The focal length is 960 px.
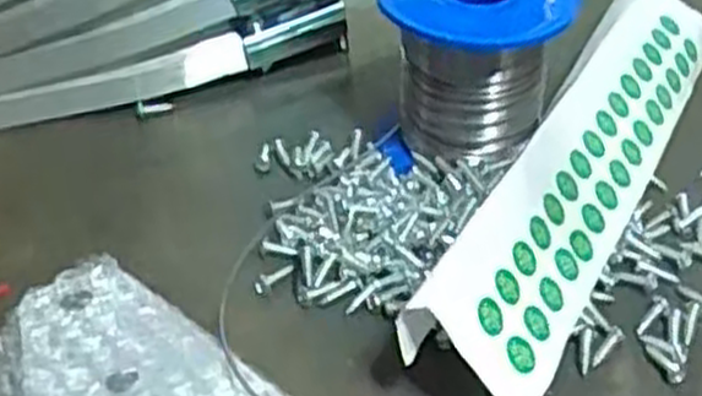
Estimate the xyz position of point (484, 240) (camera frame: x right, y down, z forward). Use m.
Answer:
(0.036, 0.011, 0.255)

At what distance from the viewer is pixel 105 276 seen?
0.923 feet

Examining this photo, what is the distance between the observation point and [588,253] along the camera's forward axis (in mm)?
284

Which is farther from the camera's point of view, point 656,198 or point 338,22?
point 338,22

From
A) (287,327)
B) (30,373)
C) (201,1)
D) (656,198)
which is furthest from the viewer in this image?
(201,1)

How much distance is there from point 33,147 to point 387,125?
0.430ft

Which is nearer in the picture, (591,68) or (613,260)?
(613,260)

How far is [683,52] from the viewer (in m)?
0.37

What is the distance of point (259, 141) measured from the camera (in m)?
0.35

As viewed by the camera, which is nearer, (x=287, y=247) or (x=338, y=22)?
(x=287, y=247)

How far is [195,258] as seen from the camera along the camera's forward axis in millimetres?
321

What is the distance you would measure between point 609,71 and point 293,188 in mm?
119

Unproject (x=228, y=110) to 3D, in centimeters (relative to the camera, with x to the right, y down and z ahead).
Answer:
(-4.7, -3.4, 37.1)

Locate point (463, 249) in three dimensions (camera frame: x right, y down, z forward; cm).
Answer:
(3.0, 1.3, 25.0)

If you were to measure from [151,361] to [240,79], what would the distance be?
0.510 feet

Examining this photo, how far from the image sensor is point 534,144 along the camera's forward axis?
290mm

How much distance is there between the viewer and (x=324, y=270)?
0.973 ft

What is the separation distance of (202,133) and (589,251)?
15.3 cm

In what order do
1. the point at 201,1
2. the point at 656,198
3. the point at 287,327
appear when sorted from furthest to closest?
1. the point at 201,1
2. the point at 656,198
3. the point at 287,327

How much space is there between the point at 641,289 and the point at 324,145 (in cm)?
12.0

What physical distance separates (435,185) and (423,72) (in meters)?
0.04

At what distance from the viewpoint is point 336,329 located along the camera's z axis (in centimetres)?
28.5

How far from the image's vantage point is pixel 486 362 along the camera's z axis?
0.24 m
